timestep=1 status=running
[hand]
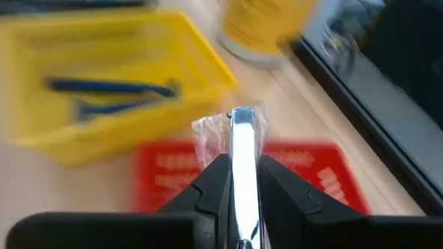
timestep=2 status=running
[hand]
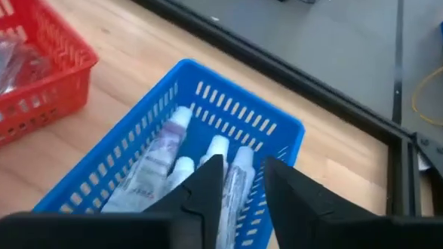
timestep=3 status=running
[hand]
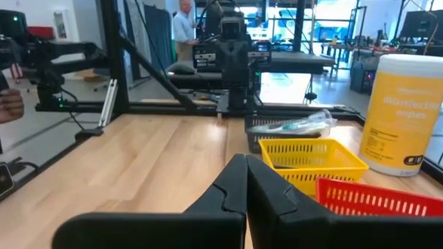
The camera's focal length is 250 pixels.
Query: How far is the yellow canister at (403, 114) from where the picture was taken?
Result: It's roughly 412 millimetres from the lens.
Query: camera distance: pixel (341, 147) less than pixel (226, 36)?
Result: Yes.
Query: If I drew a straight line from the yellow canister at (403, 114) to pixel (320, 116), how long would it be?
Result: ~146 millimetres
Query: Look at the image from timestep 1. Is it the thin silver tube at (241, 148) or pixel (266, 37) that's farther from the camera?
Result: Pixel (266, 37) is farther.
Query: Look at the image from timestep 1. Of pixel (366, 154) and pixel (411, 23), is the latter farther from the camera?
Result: Yes.
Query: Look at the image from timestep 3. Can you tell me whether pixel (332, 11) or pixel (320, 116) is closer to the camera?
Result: Pixel (320, 116) sits closer.
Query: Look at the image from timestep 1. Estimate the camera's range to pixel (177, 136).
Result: I'd say 226 millimetres.
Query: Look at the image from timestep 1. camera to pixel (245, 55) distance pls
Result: I'd say 310 millimetres.
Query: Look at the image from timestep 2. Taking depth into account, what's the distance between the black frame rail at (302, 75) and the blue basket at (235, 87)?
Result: ~139 millimetres
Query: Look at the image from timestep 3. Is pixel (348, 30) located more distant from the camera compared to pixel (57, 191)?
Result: Yes.
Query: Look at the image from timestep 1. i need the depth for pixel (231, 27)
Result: Its depth is about 301 millimetres.
